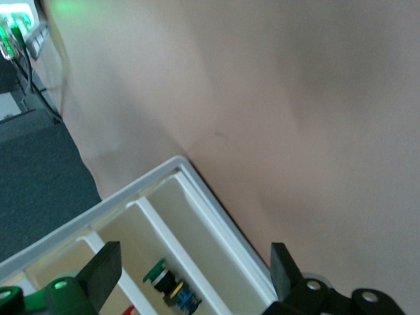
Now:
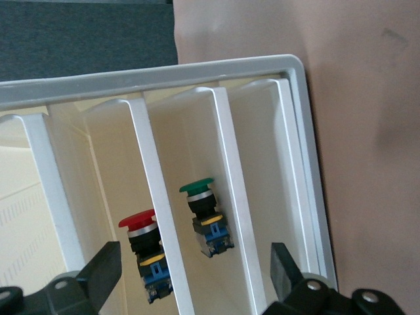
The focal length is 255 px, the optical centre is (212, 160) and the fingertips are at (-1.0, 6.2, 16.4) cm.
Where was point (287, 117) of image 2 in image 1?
[192, 194]
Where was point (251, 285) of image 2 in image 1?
out of view
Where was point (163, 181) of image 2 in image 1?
[129, 278]
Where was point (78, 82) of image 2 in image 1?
[44, 242]
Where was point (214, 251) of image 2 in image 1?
[190, 311]
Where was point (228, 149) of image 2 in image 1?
[164, 233]
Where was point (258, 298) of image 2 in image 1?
out of view
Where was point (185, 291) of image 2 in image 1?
out of view
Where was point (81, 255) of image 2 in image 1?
out of view
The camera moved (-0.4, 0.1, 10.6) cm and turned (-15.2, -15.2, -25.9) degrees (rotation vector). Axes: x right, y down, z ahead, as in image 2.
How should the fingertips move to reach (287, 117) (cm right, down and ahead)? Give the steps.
Match in image 1: (192, 194)
Lens distortion: small
Without the rotation = (192, 194) rotated by (15.2, 15.2, 25.9) degrees = (261, 131)
Shift in x = 261 - 287 = -26 px
Pixels from centre = 261 - 212 = 49 px
Depth = (focal length × move right - pixels from centre × move ahead) / shift = (255 × (-0.4) - 49 × 10.6) / (-26) = (-102 - 519.4) / (-26) = -621.4 / (-26) = 23.9 cm
Right of the camera = (x - centre x) × depth / focal length = (287 - 212) × 23.9 / 255 = 7.0 cm
Down from the camera = (y - centre y) × depth / focal length = (117 - 160) × 23.9 / 255 = -4.0 cm
Offset = (right, down, depth) - fingertips = (7.0, -4.0, 23.9) - (-1.0, 6.2, 16.4) = (8.0, -10.2, 7.5) cm
Between the fingers? no
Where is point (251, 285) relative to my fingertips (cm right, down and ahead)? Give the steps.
Match in image 1: out of view, so can't triangulate
Depth ≈ 22.4 cm
Right of the camera = (x - centre x) × depth / focal length = (251 - 212) × 22.4 / 255 = 3.4 cm
Down from the camera = (y - centre y) × depth / focal length = (285 - 160) × 22.4 / 255 = 11.0 cm
Offset = (right, down, depth) - fingertips = (3.4, 11.0, 22.4) - (-1.0, 6.2, 16.4) = (4.4, 4.8, 6.0) cm
Between the fingers? no
